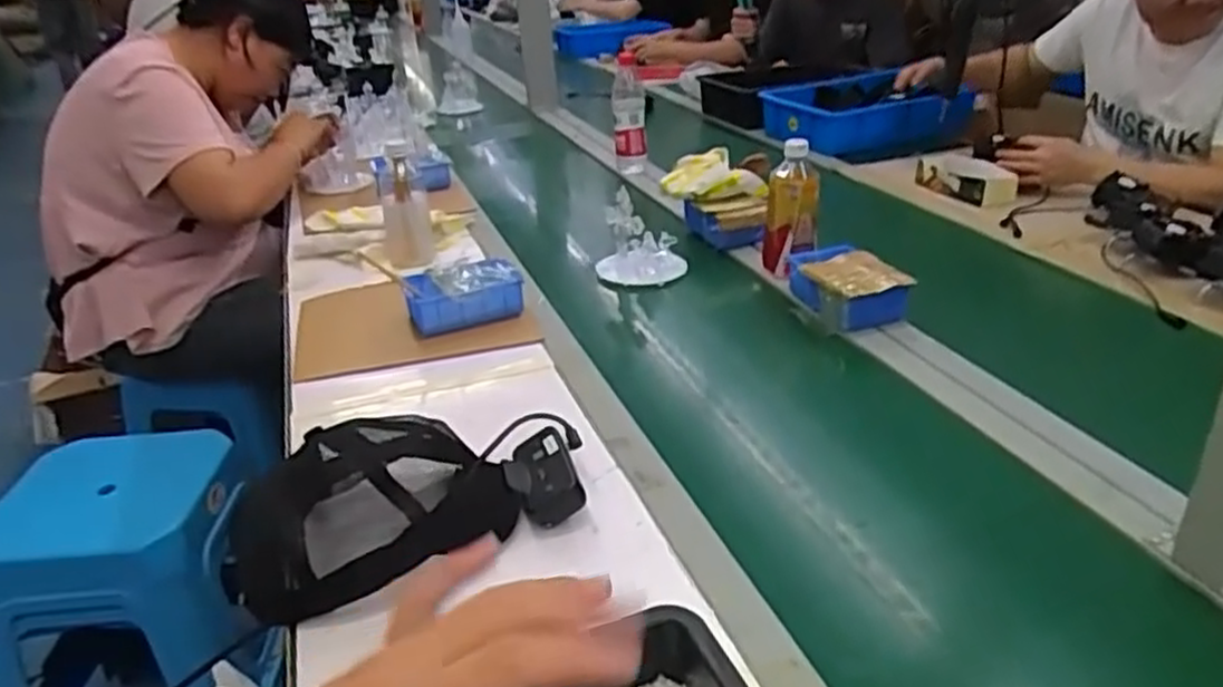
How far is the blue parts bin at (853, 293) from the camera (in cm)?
106.4
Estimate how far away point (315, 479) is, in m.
0.642
